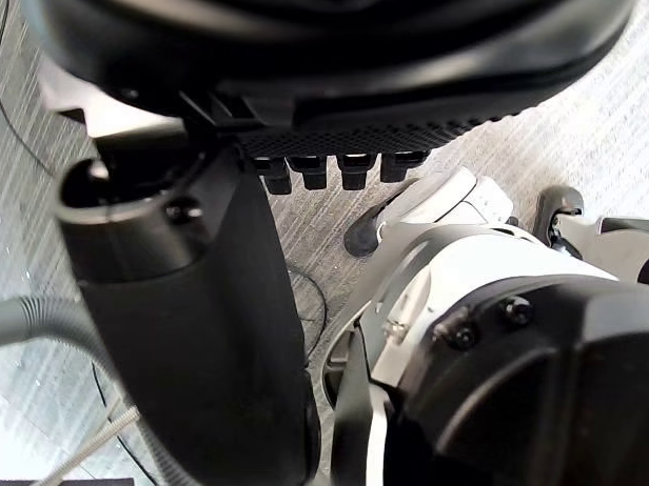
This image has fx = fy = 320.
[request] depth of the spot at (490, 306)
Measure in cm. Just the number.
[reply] 8
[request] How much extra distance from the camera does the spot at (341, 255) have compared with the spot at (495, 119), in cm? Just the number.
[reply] 59
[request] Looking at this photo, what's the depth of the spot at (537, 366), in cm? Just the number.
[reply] 6
